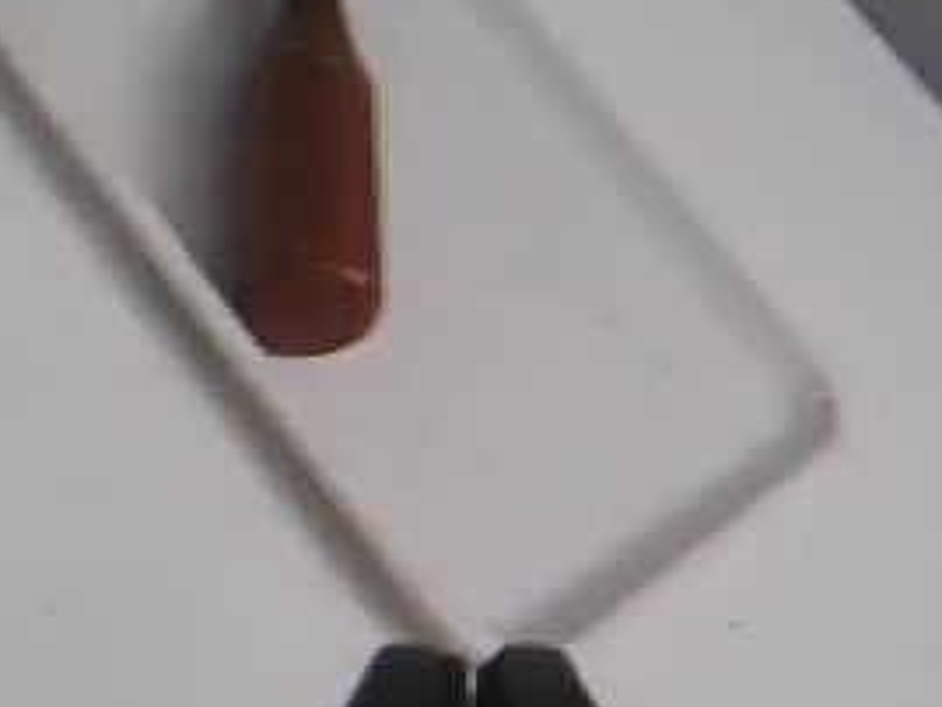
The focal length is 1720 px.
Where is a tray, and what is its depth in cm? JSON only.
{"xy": [660, 449], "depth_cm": 43.3}
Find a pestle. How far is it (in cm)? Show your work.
Location: (306, 166)
Opposite edges: (235, 123), (375, 117)
Size in the image = sqrt((375 - 235)**2 + (123 - 117)**2) = 140 px
Actual size ~ 3.1 cm
Distance from the camera = focal length * actual size / size in the image = 1720 * 3.1 / 140 = 38.1 cm
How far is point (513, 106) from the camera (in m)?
0.49
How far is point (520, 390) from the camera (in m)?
0.41
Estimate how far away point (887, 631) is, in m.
0.45
